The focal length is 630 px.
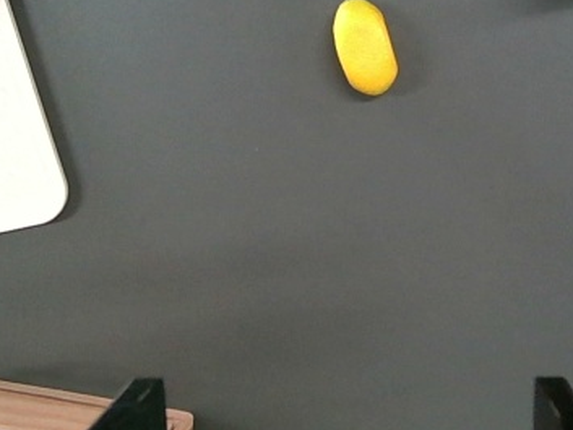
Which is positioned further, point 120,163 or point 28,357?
point 28,357

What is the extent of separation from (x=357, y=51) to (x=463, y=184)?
6.61 inches

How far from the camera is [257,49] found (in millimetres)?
574

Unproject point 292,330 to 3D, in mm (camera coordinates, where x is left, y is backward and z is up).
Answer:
(-9, -642, -115)

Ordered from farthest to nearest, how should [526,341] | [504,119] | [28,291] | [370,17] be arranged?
[28,291]
[526,341]
[504,119]
[370,17]

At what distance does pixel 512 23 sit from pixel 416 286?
10.51 inches

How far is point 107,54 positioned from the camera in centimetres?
59.4

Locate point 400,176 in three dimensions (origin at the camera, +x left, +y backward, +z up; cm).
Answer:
(-10.9, -58.7, 3.7)

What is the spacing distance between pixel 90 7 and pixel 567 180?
1.547 ft

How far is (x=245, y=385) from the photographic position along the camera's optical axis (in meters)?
0.663

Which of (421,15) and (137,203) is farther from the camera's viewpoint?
(137,203)

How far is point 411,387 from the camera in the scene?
0.637m

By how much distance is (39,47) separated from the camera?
60.0 cm

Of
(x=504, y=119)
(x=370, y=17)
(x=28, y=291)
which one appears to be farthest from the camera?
(x=28, y=291)

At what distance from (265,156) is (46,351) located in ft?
0.987

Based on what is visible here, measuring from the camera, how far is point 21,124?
0.616 m

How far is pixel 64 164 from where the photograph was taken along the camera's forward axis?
625 millimetres

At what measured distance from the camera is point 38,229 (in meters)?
0.644

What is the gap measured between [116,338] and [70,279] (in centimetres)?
7.3

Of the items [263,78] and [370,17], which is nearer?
[370,17]

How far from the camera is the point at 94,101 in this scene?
0.606m

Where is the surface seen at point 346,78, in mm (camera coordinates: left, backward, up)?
(-56, -568, 126)

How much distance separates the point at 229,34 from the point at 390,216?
226mm
